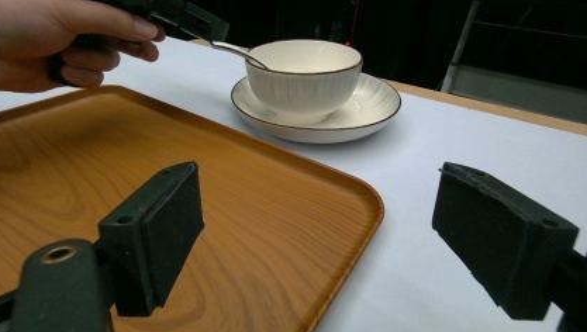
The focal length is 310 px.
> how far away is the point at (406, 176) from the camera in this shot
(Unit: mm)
245 millimetres.
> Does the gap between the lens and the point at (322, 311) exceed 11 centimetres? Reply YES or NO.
YES.
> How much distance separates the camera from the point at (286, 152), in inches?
9.6 inches.
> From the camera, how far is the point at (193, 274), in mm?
166 millimetres.
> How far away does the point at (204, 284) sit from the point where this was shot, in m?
0.162 metres.
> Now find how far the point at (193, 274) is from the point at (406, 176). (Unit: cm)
17.2 centimetres.
